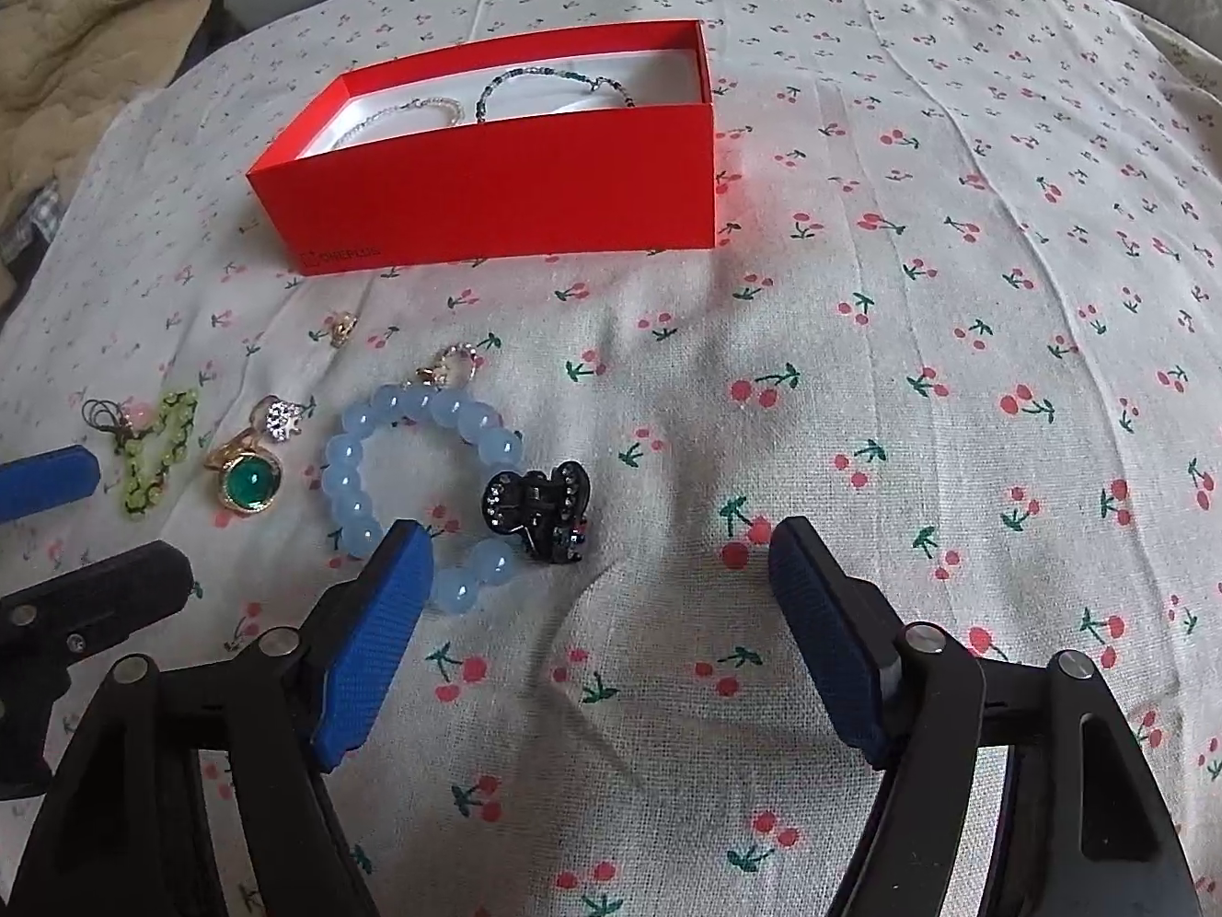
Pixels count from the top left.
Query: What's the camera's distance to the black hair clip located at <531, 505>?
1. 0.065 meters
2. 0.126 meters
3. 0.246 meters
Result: 2
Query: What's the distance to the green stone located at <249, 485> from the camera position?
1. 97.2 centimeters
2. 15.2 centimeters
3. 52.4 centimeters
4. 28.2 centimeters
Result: 2
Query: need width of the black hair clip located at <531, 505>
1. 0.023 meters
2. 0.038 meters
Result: 1
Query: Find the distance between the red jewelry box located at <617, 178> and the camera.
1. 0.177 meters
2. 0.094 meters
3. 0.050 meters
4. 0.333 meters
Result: 1
